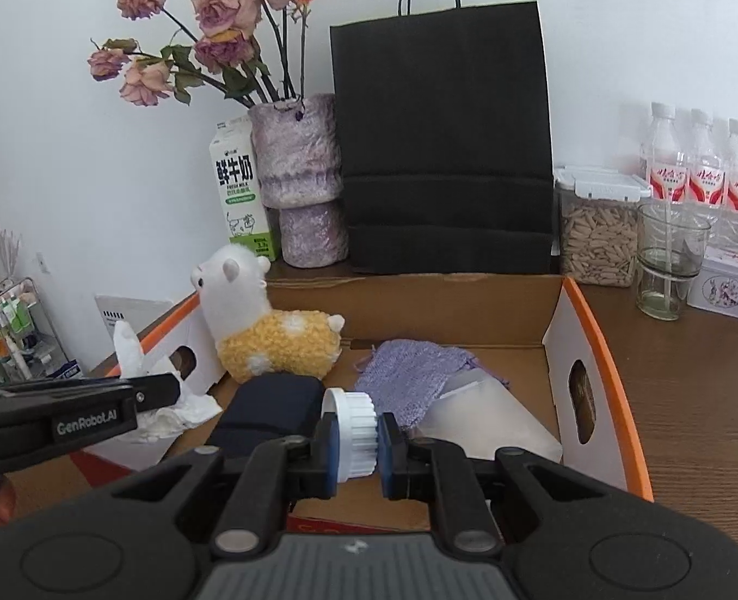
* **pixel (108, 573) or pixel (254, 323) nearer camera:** pixel (108, 573)
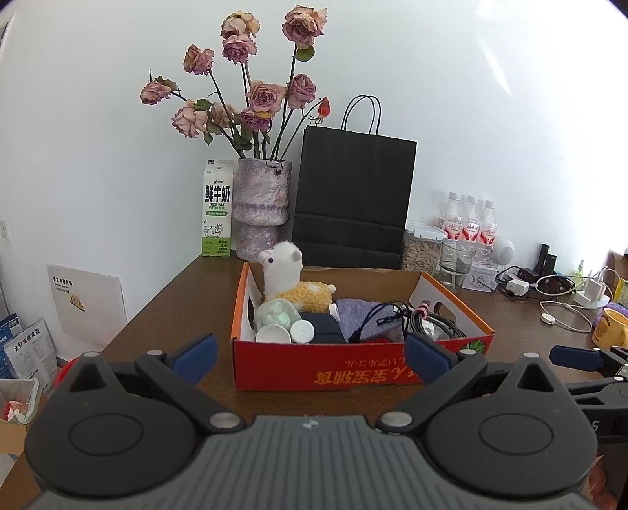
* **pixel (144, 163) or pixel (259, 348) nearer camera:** pixel (259, 348)
